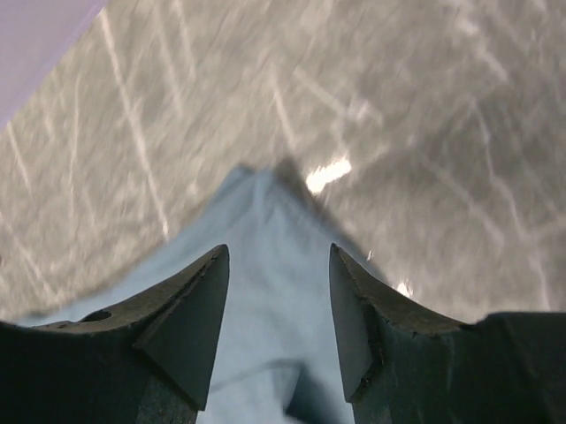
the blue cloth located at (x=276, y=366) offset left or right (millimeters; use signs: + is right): -4
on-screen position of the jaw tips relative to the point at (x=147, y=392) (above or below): above
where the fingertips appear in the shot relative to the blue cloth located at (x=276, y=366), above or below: above
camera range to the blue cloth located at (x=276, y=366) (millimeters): 243
